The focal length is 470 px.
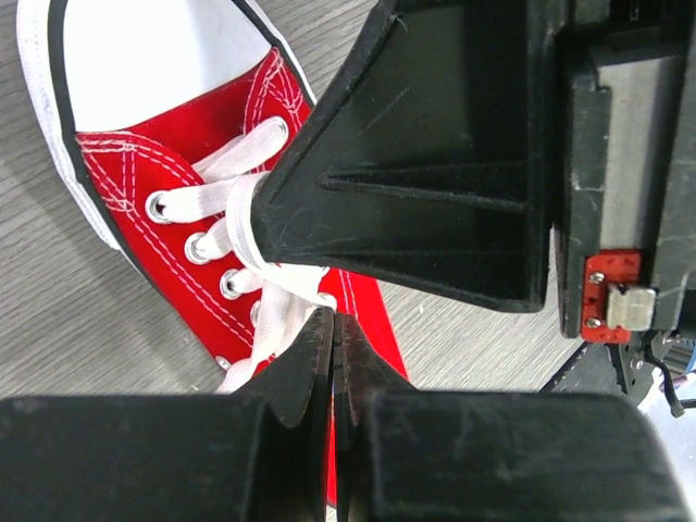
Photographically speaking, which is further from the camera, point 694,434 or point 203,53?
point 694,434

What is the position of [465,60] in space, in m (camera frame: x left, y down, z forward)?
(-0.021, -0.036, 0.085)

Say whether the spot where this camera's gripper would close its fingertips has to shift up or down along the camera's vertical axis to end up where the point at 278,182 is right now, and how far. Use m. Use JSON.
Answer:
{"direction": "up", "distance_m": 0.038}

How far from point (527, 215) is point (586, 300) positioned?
0.70 inches

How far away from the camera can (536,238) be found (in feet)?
0.284

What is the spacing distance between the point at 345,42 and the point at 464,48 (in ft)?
0.469

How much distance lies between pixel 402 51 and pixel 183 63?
76 mm

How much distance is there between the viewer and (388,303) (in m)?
0.251

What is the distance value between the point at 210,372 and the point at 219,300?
0.222 feet

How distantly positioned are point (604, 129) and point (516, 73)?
2.6cm

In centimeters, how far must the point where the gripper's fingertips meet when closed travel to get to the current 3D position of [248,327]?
2.8

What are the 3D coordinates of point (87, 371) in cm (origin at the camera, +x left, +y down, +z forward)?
(9.9, 4.2, 17.5)

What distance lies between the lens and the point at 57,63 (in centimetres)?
12.0

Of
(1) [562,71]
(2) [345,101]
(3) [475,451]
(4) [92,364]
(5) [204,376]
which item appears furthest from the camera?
(5) [204,376]

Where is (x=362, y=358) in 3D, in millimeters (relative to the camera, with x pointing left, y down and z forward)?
(-3, 21, 102)

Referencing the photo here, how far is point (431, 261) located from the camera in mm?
110

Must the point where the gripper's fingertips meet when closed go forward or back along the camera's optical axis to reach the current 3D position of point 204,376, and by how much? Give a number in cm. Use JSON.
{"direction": "forward", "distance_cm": 5.2}

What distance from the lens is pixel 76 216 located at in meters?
0.164

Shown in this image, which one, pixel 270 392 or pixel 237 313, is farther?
pixel 237 313

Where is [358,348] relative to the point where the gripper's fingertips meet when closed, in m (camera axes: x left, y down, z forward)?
(-0.008, 0.001, -0.042)

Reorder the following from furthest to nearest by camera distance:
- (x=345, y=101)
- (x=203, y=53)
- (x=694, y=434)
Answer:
(x=694, y=434) > (x=203, y=53) > (x=345, y=101)

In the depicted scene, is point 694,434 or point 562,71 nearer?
point 562,71

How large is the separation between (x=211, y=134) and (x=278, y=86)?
2.9 centimetres

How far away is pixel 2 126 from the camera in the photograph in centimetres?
14.8

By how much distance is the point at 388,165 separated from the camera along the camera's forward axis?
103 mm

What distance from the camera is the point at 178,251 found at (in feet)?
0.462

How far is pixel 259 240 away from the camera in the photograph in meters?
0.128
